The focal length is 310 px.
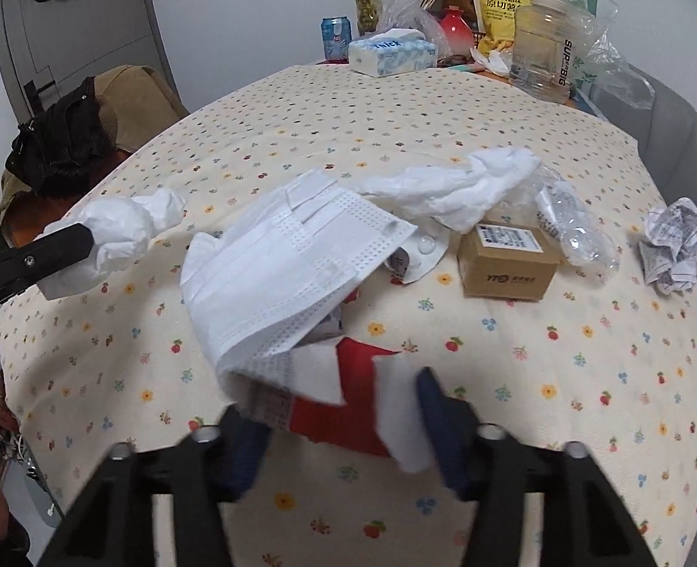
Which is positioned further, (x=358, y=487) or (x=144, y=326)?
(x=144, y=326)

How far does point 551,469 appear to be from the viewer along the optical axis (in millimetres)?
60

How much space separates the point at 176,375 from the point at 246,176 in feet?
0.577

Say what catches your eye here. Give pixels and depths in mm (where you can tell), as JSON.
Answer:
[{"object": "small closed cardboard box", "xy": [509, 265], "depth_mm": 130}, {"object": "white face mask", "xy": [286, 273], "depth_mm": 120}, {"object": "crumpled paper ball", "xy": [675, 248]}, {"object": "clear plastic wrapper", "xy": [572, 223]}, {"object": "tissue box", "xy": [392, 54], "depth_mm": 400}, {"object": "twisted white tissue", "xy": [452, 187], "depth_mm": 132}]

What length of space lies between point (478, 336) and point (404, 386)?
0.179 feet

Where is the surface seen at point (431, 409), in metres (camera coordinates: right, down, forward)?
(0.026, 0.040, 0.089)

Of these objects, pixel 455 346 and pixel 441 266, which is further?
pixel 441 266

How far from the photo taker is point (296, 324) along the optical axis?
0.102 m

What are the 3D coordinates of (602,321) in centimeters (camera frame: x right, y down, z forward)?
(14.6, 2.0, 13.2)

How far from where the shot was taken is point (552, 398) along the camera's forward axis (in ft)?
0.367

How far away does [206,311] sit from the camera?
0.118 metres

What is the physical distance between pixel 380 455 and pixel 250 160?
10.27 inches

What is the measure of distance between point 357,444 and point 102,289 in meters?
0.207

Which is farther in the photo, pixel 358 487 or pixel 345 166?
pixel 345 166

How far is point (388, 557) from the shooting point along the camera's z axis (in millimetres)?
80

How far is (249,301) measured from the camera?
113mm

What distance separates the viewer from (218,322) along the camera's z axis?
109mm

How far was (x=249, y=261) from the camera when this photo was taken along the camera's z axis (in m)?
0.129
